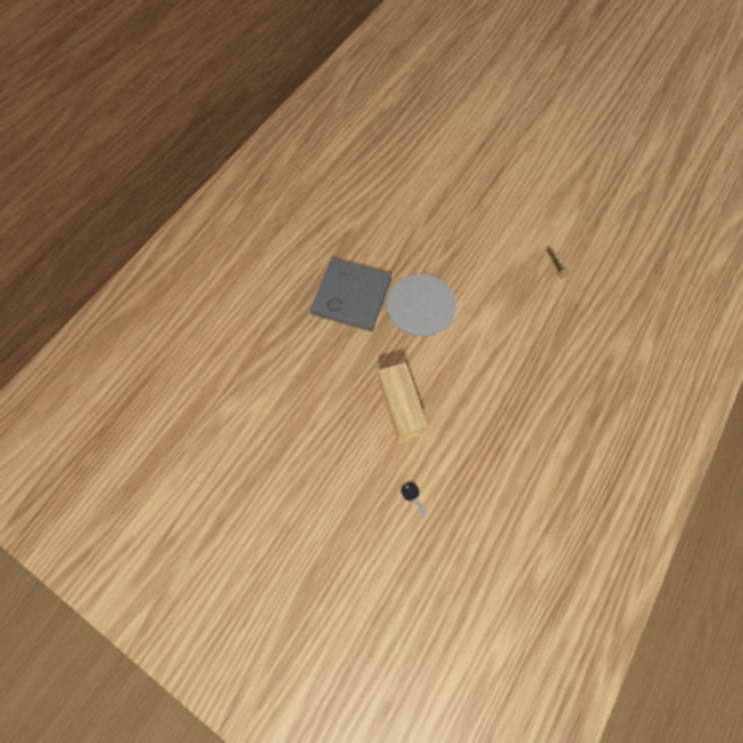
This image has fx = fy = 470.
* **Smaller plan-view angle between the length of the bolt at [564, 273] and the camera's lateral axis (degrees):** 71 deg
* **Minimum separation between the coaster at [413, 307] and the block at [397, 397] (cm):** 6.7 centimetres
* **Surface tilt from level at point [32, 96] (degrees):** 90 deg
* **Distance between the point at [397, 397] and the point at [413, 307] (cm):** 16.7 centimetres
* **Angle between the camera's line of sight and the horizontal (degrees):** 69 deg
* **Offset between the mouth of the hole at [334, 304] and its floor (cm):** 0.8 centimetres
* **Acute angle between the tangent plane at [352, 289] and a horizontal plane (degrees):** 0 deg
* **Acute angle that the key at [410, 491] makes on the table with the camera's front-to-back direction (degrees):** 27 deg
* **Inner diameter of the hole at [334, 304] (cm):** 2.2 centimetres
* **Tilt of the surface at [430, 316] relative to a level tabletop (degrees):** 0 deg
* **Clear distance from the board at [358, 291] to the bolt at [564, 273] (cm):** 24.3 centimetres
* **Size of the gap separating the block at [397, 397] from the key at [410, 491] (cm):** 5.2 centimetres
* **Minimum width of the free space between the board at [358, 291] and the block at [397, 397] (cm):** 8.0 centimetres
